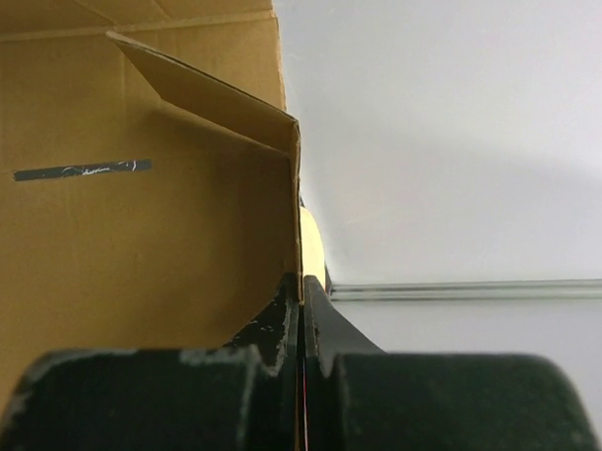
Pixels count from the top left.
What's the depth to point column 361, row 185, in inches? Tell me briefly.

Relative to the camera, point column 361, row 185 sits at a depth of 25.8 in.

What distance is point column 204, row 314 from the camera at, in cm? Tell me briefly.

From the viewpoint of this photo, point column 204, row 314 is 16.8 cm away.

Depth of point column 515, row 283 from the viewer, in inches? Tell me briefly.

From the lens, point column 515, row 283 is about 28.0 in away.

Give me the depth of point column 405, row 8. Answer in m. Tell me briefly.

Point column 405, row 8 appears at a camera distance of 0.460 m.

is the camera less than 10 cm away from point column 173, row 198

Nope

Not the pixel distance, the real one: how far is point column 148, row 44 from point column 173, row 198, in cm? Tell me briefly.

The distance separating point column 148, row 44 and point column 173, row 198 is roughly 6.7 cm.

